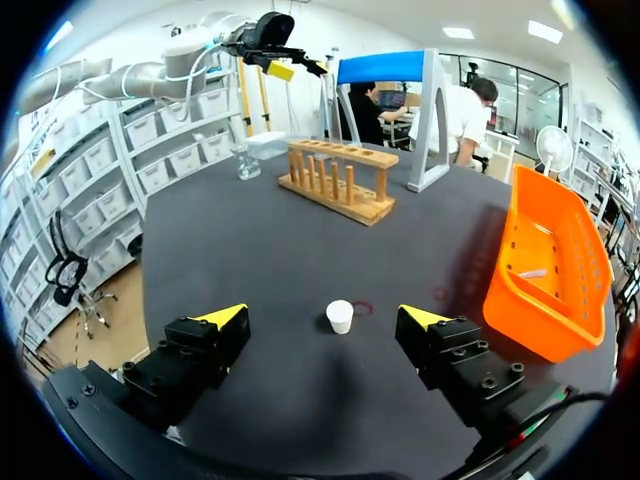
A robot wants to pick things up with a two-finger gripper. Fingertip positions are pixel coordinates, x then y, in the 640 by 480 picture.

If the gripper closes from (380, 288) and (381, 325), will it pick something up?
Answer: No

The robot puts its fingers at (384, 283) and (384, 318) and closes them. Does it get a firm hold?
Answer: No

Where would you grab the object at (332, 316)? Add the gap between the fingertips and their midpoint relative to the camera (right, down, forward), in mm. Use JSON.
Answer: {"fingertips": [[316, 324], [365, 319]], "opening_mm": 43, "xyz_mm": [15, 77, 171]}

